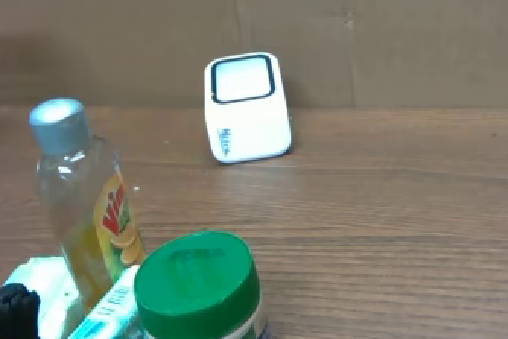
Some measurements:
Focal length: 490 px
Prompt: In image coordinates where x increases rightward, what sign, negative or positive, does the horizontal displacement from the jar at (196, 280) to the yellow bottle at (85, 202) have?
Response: negative

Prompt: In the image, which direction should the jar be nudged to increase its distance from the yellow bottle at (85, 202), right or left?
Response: right

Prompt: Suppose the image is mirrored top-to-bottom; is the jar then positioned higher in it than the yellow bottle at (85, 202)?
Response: yes

